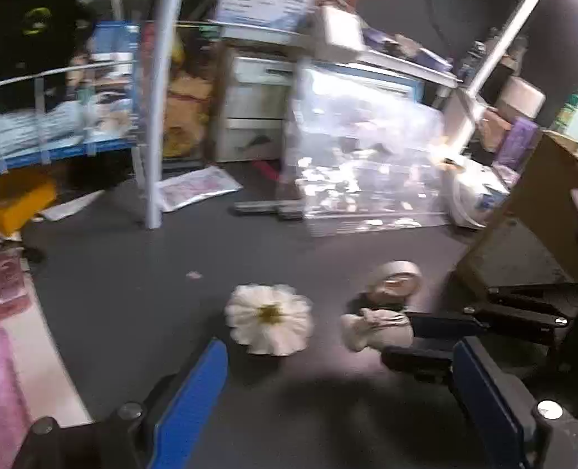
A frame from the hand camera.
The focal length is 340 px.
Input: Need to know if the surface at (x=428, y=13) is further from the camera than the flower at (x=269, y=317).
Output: yes
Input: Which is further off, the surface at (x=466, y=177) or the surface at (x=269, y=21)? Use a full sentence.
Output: Between the surface at (x=466, y=177) and the surface at (x=269, y=21), the greater distance from the camera belongs to the surface at (x=466, y=177).
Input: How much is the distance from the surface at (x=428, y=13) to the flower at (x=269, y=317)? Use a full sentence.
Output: Going straight from the surface at (x=428, y=13) to the flower at (x=269, y=317) covers 0.600 m.
